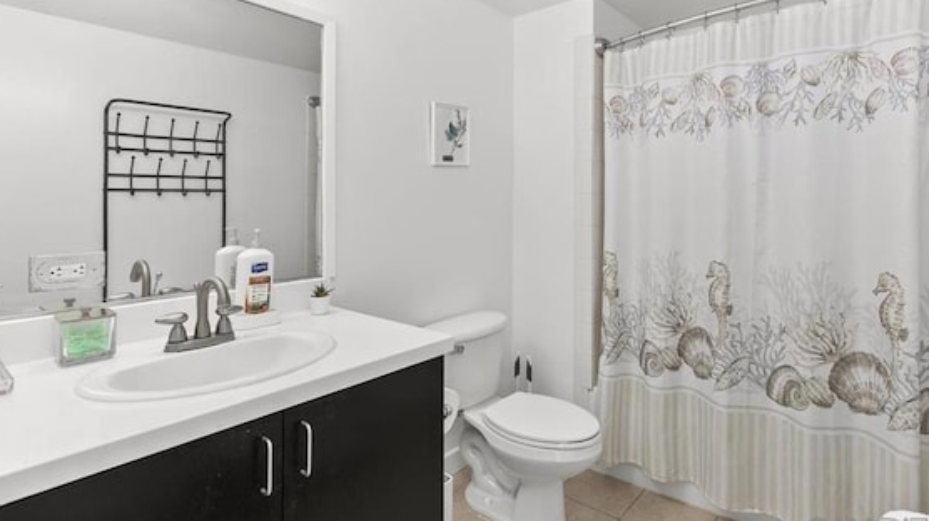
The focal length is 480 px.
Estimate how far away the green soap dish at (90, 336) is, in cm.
116.4
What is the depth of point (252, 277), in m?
1.467
